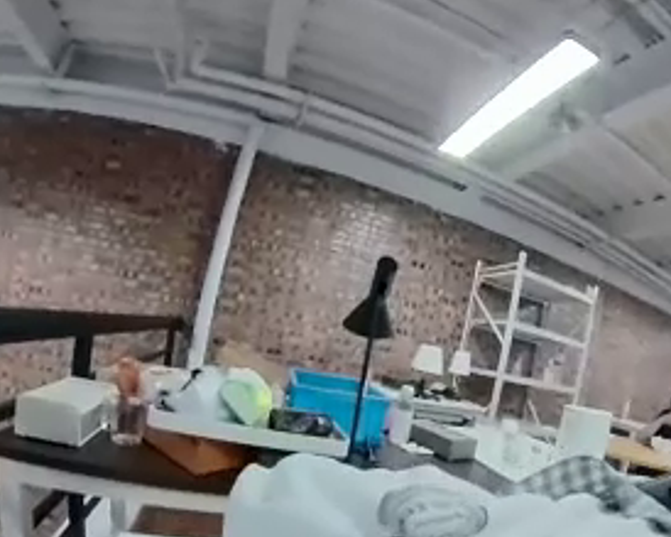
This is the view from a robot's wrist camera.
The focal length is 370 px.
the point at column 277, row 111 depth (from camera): 2.77 m
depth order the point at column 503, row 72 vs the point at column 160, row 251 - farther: the point at column 160, row 251
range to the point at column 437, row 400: 2.31 m
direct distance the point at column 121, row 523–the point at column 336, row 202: 2.61 m
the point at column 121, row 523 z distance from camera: 1.14 m
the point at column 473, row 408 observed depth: 2.34 m
